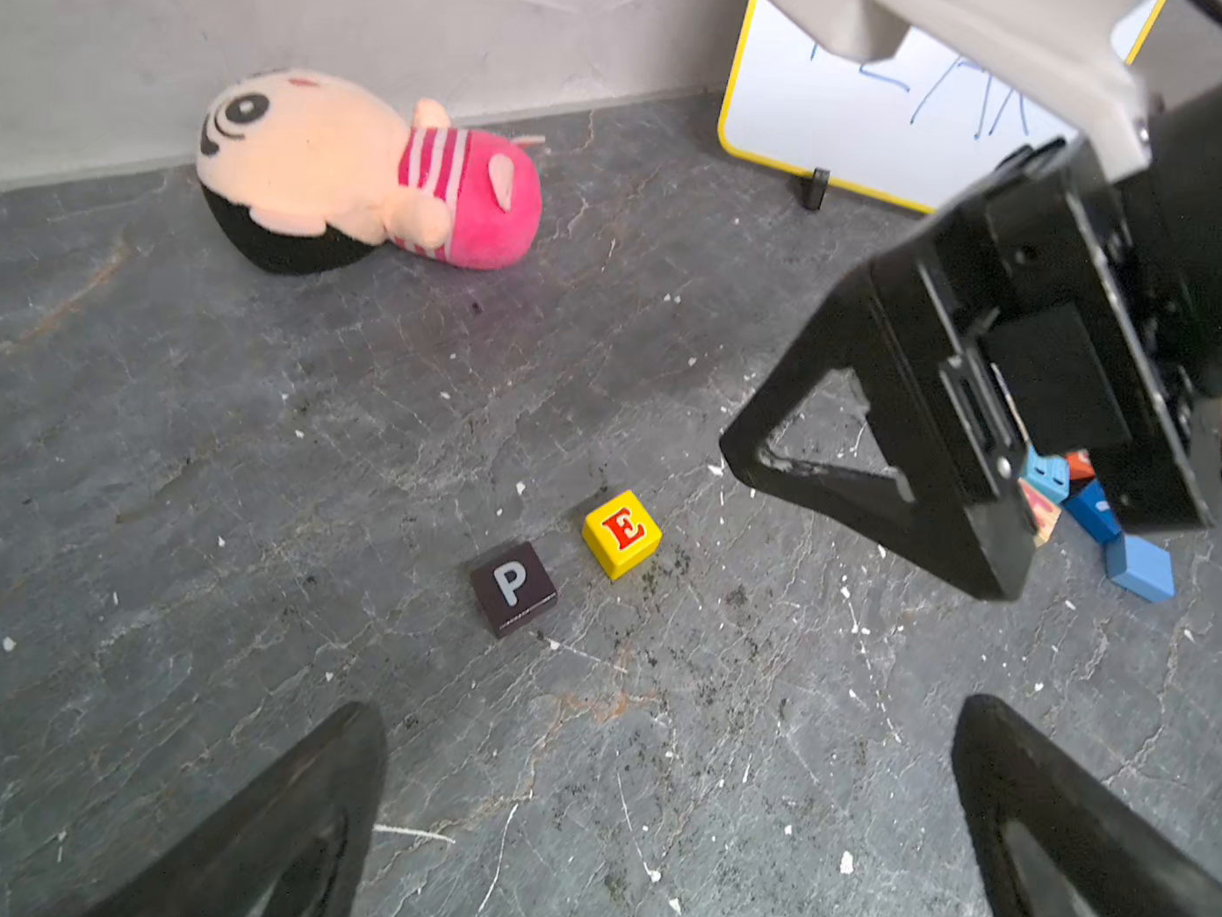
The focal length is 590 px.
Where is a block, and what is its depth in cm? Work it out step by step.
Location: (621, 531)
Edges: (601, 506), (641, 562)
Size in pixels = √((641 - 601)² + (562 - 506)²) = 69 px
True size ≈ 3.2 cm
Distance = focal length · true size / size in pixels = 590 · 3.2 / 69 = 27.4 cm
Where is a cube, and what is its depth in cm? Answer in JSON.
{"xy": [1137, 565], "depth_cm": 35.8}
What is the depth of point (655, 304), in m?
0.409
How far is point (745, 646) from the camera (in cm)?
29.4
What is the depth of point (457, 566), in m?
0.284
